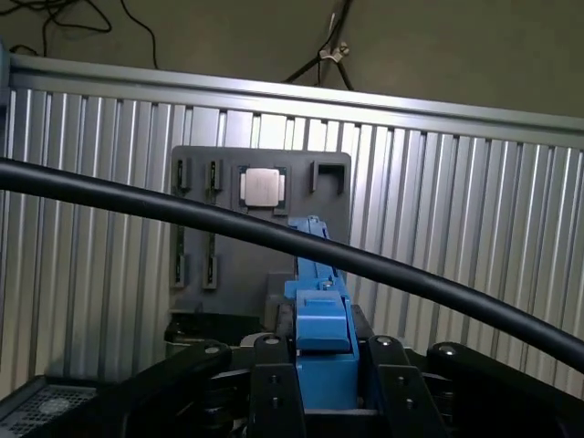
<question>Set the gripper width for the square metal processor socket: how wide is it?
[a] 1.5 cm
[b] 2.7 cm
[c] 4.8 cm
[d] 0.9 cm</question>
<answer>[c] 4.8 cm</answer>
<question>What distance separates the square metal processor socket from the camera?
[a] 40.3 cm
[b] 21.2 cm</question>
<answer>[a] 40.3 cm</answer>
